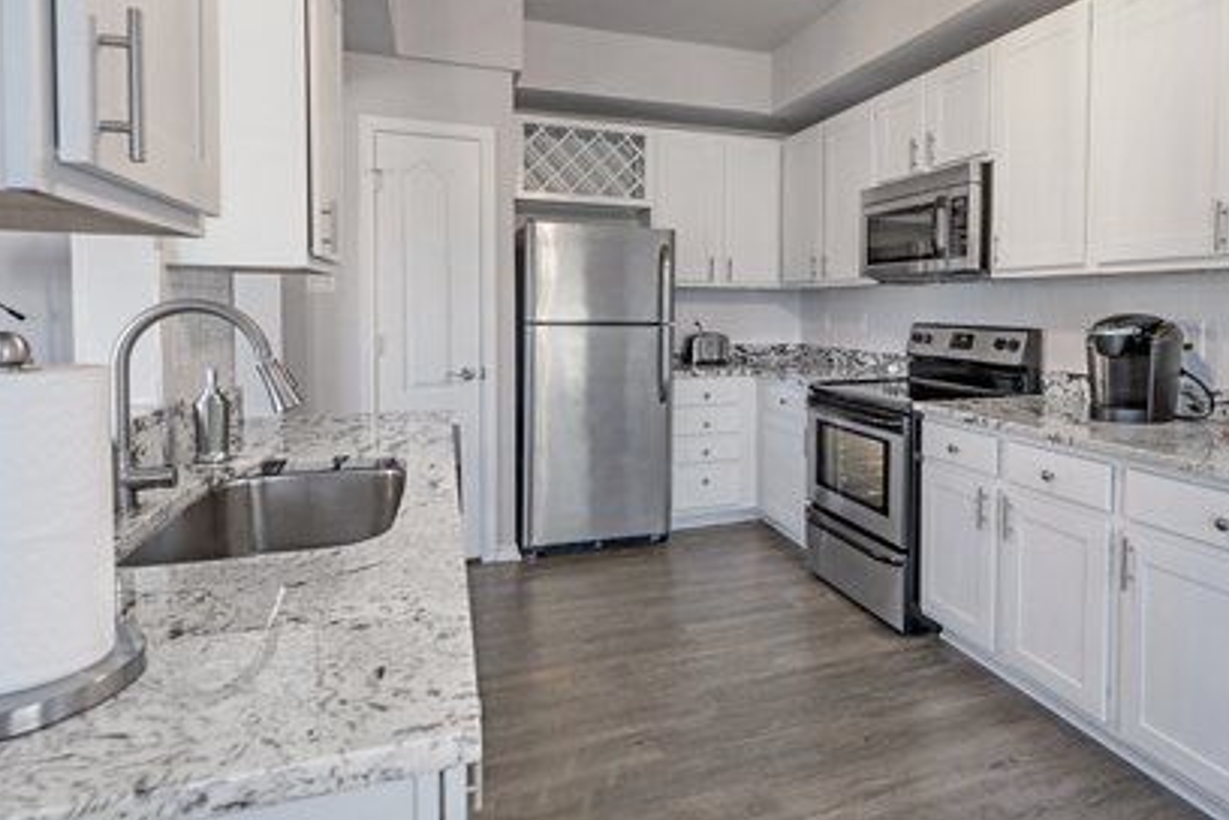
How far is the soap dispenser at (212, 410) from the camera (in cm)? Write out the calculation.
Endpoints: (212, 367), (211, 464)
Real size ≈ 21.7 cm
Apparent size = √((212 − 211)² + (464 − 367)²) = 97 px
Focal length ≈ 790 px
Distance = focal length × real size ÷ apparent size = 790 × 21.7 ÷ 97 = 176.7 cm
